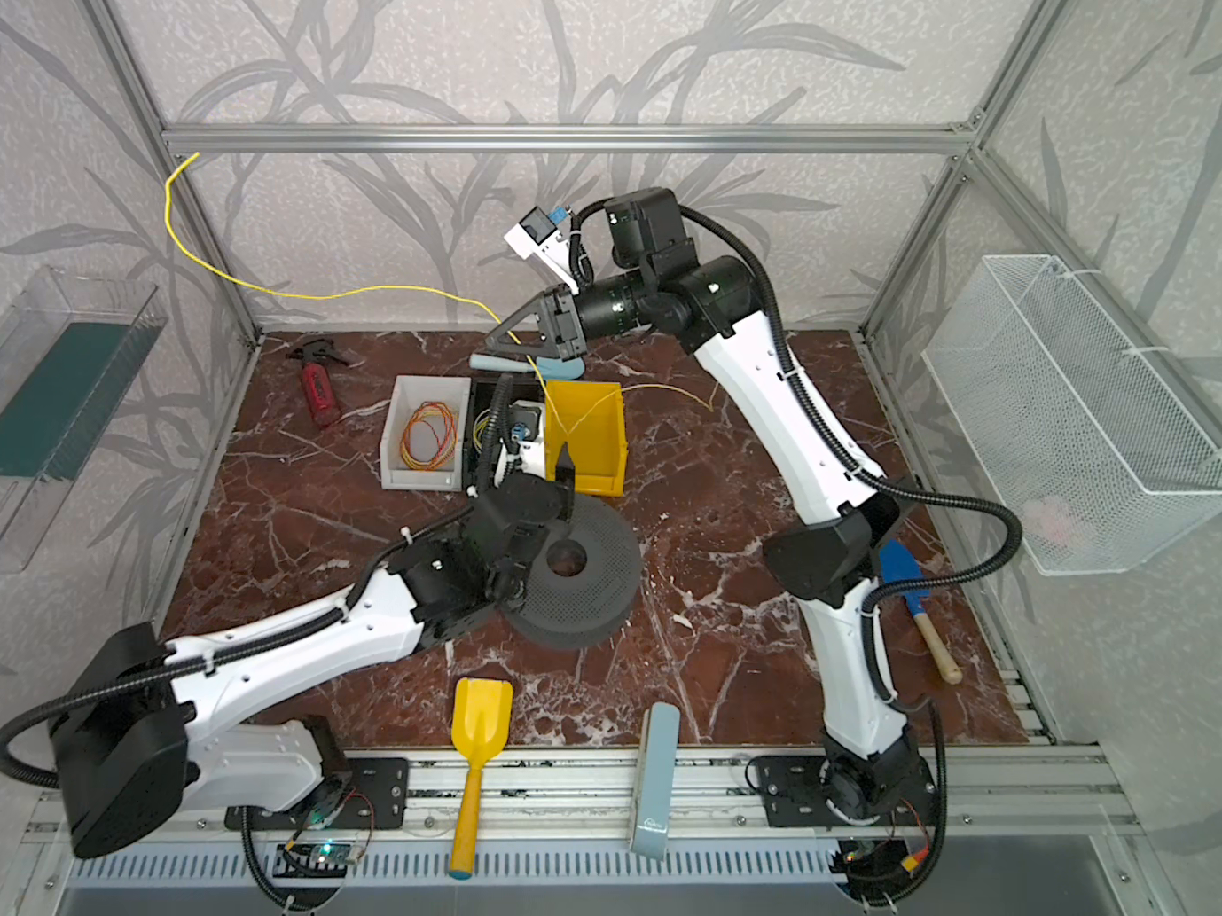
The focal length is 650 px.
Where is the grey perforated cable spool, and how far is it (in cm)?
(606, 589), 84.7 cm
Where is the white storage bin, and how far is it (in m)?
(426, 433), 1.015 m
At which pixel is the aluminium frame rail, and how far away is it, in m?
(943, 142), 0.969 m
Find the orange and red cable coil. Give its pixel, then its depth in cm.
(427, 441), 101.3 cm
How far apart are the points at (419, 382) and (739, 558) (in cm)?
55.7
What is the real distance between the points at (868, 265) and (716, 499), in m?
0.54
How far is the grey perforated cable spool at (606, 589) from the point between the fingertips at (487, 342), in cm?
37.8
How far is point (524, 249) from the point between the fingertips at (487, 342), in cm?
10.5
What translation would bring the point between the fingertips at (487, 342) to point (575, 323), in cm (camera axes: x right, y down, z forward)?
8.8, -1.4, -6.1
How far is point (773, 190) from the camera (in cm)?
106.7
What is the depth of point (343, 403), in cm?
113.0
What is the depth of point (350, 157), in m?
1.01
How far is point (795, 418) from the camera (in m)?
0.54
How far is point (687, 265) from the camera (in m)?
0.62
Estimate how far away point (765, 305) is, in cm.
57.0
